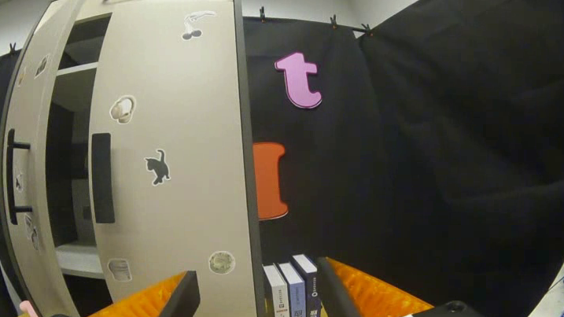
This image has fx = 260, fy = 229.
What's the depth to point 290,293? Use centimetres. 51.3 cm
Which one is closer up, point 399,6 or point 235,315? point 235,315
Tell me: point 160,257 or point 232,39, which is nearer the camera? point 160,257
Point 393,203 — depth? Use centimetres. 108.2 cm
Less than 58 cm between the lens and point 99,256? yes
